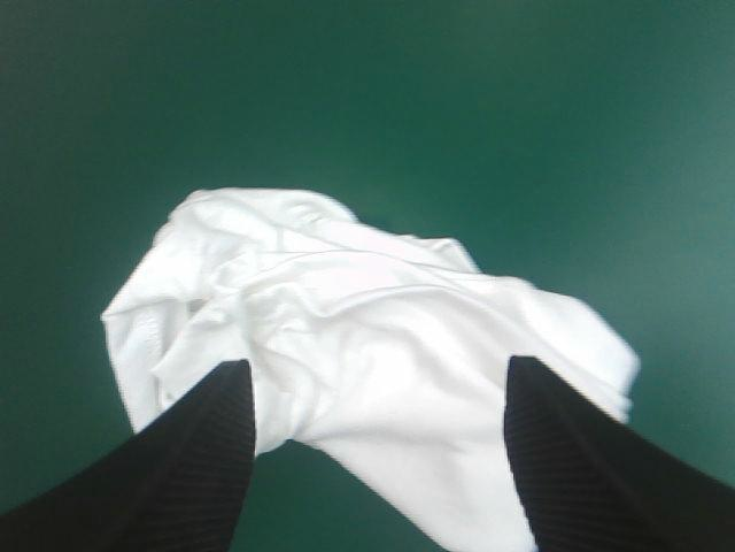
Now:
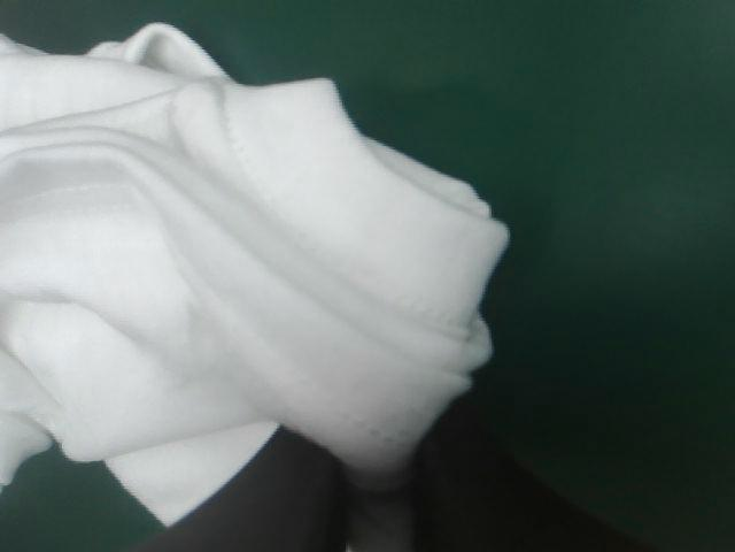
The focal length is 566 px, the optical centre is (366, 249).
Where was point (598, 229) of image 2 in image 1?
[660, 379]
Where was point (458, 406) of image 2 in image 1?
on the gripper
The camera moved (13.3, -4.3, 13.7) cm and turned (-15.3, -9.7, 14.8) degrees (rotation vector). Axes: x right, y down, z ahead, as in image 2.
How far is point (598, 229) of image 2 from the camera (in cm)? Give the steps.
Same point in image 1: (660, 379)
Lens distortion: small
Without the rotation = (660, 379) rotated by (15.3, 9.7, -14.8) degrees = (798, 132)
Shift in x = 798 - 598 = 200 px
Pixels from centre = 798 - 366 = 432 px
Depth = (focal length · move right - pixels from centre · move ahead) / shift = (566 · 13.3 - 432 · 13.7) / 200 = (7527.8 - 5918.4) / 200 = 1609.4 / 200 = 8.0 cm
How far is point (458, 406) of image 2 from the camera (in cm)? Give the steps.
Same point in image 1: it moves with the camera, so can't triangulate
Depth ≈ 9.7 cm
